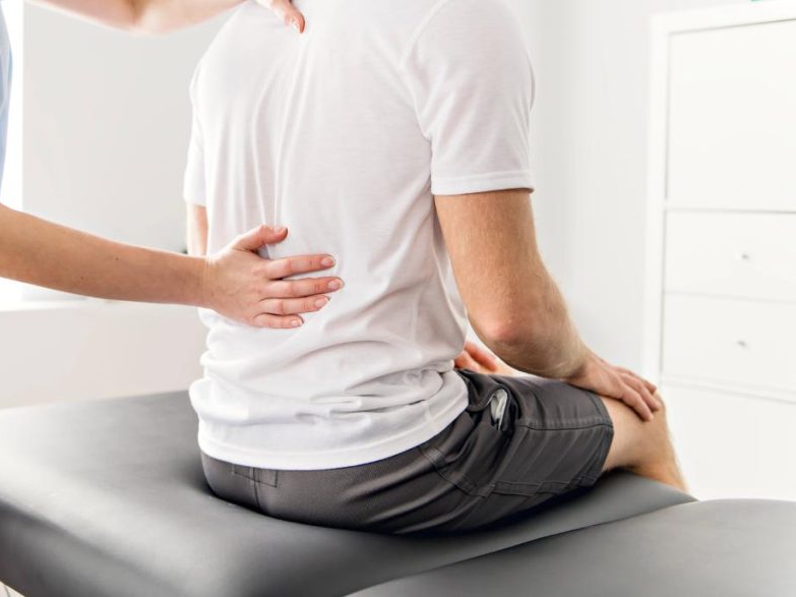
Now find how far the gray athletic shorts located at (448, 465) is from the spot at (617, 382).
0.37 m.

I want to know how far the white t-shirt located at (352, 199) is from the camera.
1.87 m.

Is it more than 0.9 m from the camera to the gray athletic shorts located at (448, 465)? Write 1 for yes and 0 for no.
1

